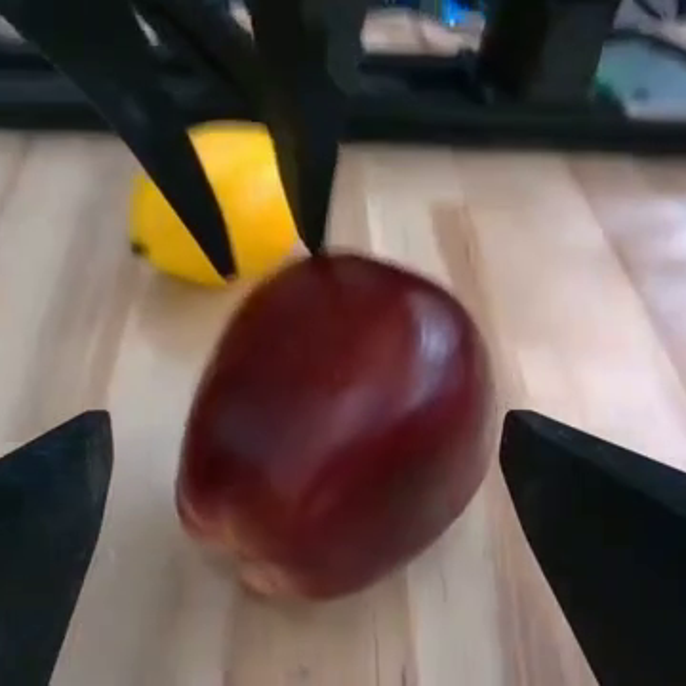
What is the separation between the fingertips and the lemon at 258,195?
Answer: Estimated at 11.9 cm.
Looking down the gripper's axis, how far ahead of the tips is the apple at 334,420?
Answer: Approximately 0.7 cm.
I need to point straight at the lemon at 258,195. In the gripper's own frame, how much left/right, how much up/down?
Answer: The gripper should go 1.3 cm to the left and 2.8 cm up.
